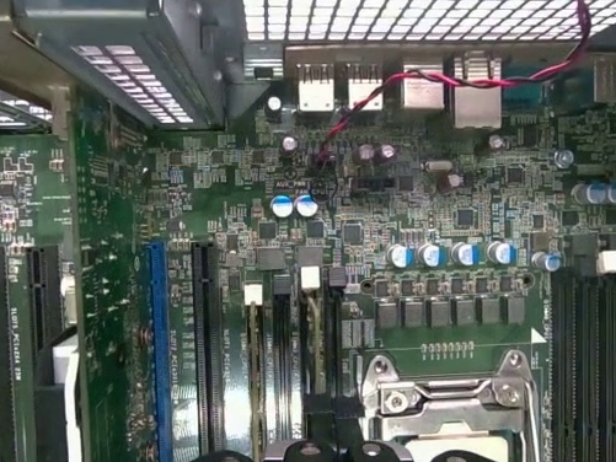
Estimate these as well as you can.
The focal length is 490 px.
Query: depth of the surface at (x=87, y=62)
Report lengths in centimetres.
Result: 10.1 cm.
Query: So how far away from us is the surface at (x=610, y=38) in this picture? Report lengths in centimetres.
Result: 15.8 cm.
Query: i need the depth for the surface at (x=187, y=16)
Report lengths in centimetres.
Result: 10.8 cm.
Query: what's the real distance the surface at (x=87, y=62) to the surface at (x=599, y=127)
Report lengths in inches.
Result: 7.7 in.
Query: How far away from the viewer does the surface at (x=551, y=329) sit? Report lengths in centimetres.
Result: 20.2 cm.
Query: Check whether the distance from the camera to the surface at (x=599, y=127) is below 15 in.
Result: Yep.
